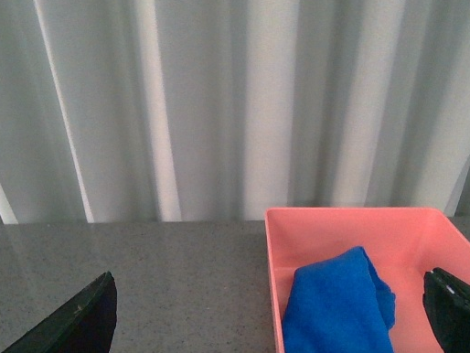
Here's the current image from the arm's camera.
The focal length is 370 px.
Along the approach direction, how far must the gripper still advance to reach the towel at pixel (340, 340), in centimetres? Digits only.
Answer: 18.4
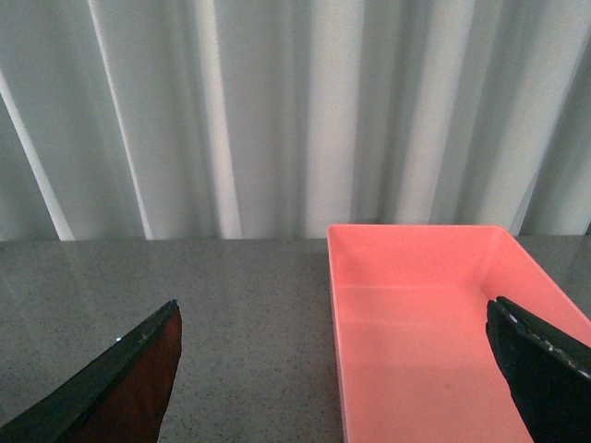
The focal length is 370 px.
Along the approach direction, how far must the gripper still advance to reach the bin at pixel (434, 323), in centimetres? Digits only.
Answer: 27.9
